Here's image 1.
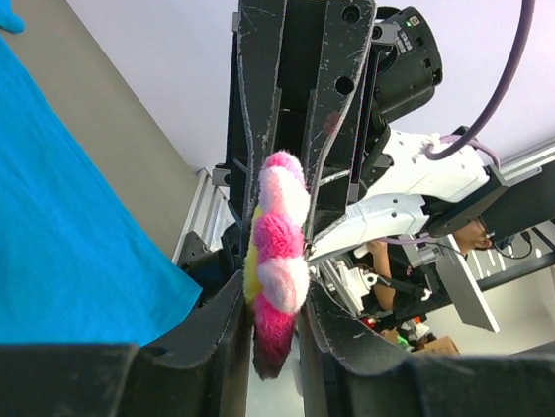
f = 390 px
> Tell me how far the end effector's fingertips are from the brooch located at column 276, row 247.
5.8 centimetres
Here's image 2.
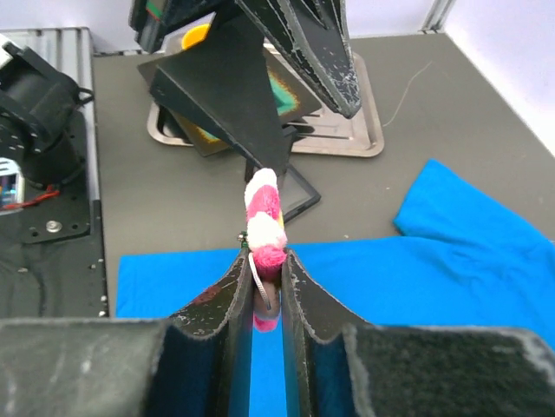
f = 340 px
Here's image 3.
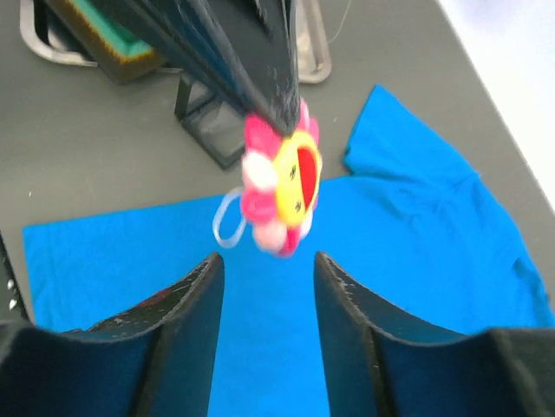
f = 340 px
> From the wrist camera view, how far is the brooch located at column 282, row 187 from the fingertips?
3.3 centimetres
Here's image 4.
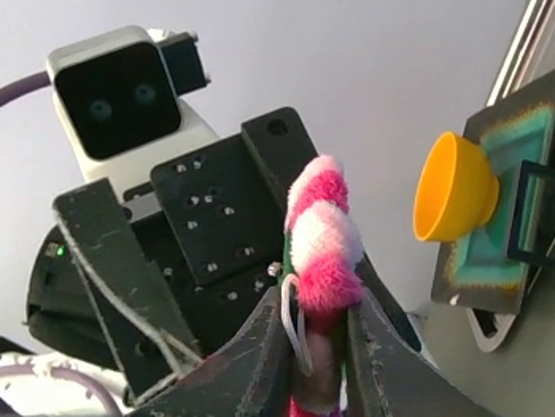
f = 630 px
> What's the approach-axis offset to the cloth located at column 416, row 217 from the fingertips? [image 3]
19.5 centimetres
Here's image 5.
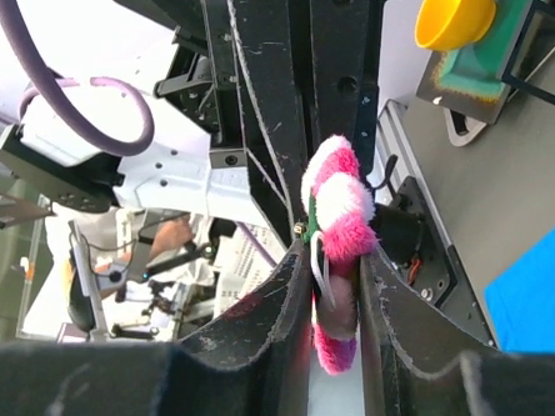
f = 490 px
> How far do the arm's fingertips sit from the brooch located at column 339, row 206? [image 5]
2.8 centimetres
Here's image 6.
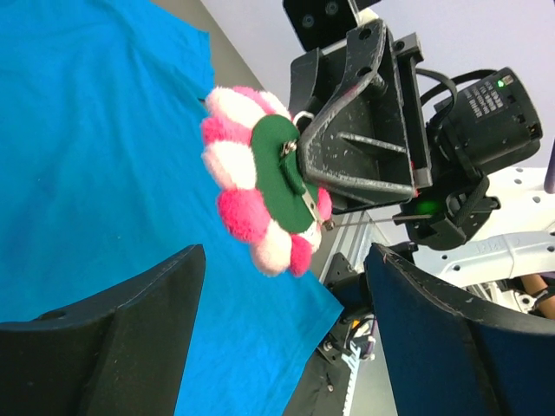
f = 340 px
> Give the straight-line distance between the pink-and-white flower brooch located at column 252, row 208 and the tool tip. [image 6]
5.7 centimetres
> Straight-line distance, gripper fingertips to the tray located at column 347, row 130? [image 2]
42.6 centimetres
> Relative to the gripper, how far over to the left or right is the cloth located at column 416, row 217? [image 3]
18.5 centimetres to the right
